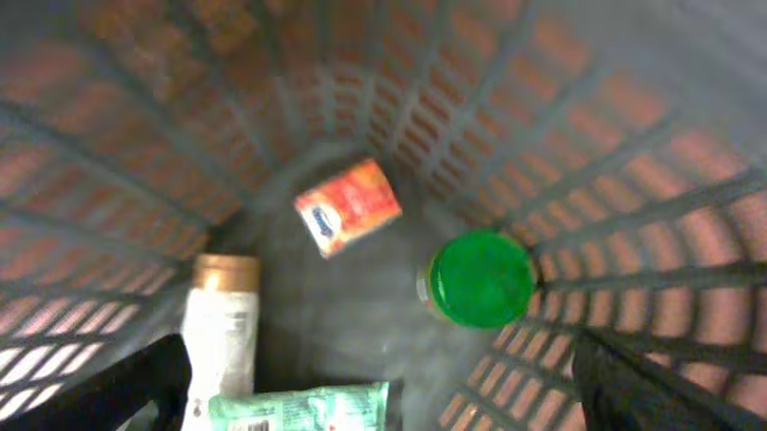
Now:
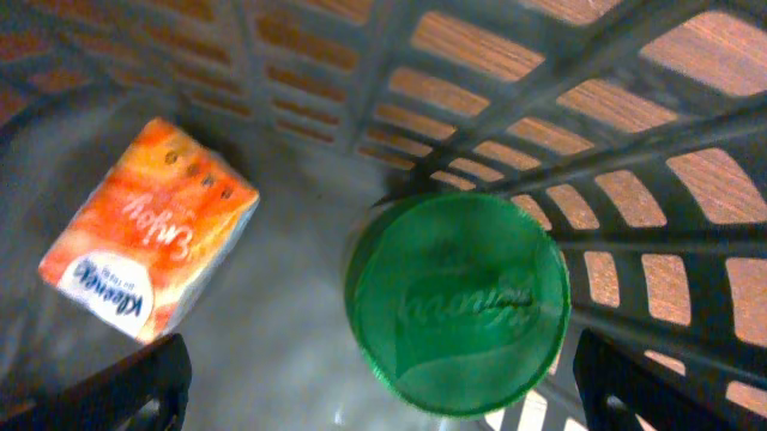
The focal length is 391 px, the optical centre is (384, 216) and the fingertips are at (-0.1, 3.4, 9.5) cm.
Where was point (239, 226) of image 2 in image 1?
[385, 223]
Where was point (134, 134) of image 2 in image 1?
[360, 161]
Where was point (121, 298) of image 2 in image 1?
[325, 228]
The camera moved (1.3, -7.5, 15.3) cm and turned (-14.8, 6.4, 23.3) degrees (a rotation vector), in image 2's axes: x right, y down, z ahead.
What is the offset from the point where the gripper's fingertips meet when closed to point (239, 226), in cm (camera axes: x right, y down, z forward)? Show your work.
Same point in image 1: (385, 223)
Lens distortion: small
Corrected for the turn = (385, 223) rotated by (14.8, -6.4, -23.3) degrees = (323, 131)
Shift in y = 131 − 226 = -95 px
Pixels from centre = 131 − 216 = -85 px
Depth = (focal length × move down − pixels from centre × move ahead) ÷ shift = (391 × (-7.5) − (-85) × 15.3) ÷ (-95) = (-2932.5 − (-1300.5)) ÷ (-95) = -1632 ÷ (-95) = 17.2 cm
Right of the camera = (x − centre x) × depth ÷ focal length = (239 − 384) × 17.2 ÷ 391 = -6.4 cm
Down from the camera = (y − centre y) × depth ÷ focal length = (226 − 216) × 17.2 ÷ 391 = 0.4 cm
From the fingertips = (right, down, depth) − fingertips = (-6.4, 0.4, 17.2) − (-0.1, 3.4, 9.5) = (-6.3, -3.0, 7.7) cm
If I closed now, would that point be between the fingertips? no
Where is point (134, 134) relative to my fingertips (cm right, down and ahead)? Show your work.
Same point in image 1: (360, 161)
Lens distortion: small
Corrected for the turn = (360, 161) rotated by (14.8, -6.4, -23.3) degrees = (270, 78)
Shift in x = 270 − 134 = 136 px
Pixels from centre = 270 − 384 = -114 px
Depth = (focal length × move right − pixels from centre × move ahead) ÷ shift = (391 × 1.3 − (-114) × 15.3) ÷ 136 = (508.3 − (-1744.2)) ÷ 136 = 2252.5 ÷ 136 = 16.6 cm
Right of the camera ≈ -10.8 cm
Down from the camera ≈ -3.5 cm
From the fingertips = (right, down, depth) − fingertips = (-10.8, -3.5, 16.6) − (-0.1, 3.4, 9.5) = (-10.7, -6.9, 7.1) cm
If I closed now, would that point be between the fingertips? no
